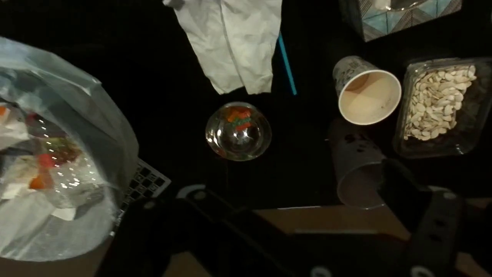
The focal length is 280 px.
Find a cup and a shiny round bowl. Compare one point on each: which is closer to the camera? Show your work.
Cup: at (368, 87), depth ~ 50.2 cm
Shiny round bowl: at (238, 130), depth ~ 55.5 cm
Compare the depths: 50.2 < 55.5
Closer: cup
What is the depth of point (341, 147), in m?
0.48
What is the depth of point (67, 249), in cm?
36.5
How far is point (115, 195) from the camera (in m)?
0.31
